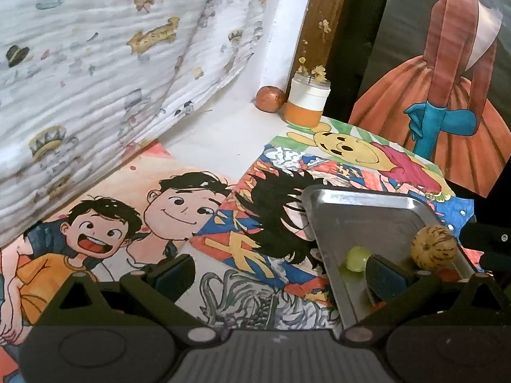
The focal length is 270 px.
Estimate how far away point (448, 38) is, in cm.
58.5
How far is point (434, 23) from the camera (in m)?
0.58
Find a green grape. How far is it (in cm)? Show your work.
Pixel: (357, 258)
Edges: (352, 271), (362, 246)
Apparent span = √((362 - 352)² + (271 - 246)²) = 27 px
True span ≈ 2.5 cm
Distance from the camera = focal length · true span / apparent span = 270 · 2.5 / 27 = 25.0 cm
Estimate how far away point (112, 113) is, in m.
0.20
